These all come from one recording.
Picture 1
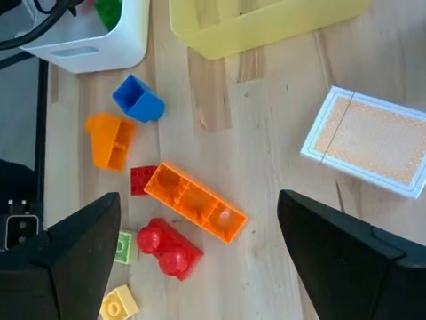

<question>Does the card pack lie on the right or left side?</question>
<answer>right</answer>
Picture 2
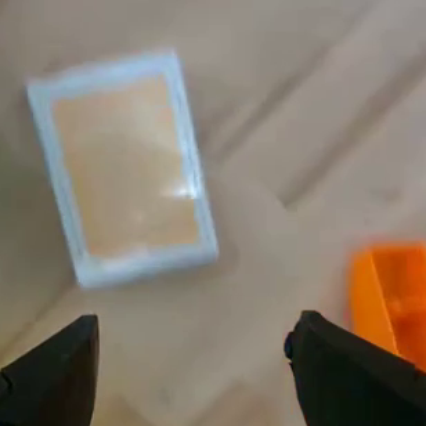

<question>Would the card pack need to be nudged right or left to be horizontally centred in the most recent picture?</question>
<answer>right</answer>
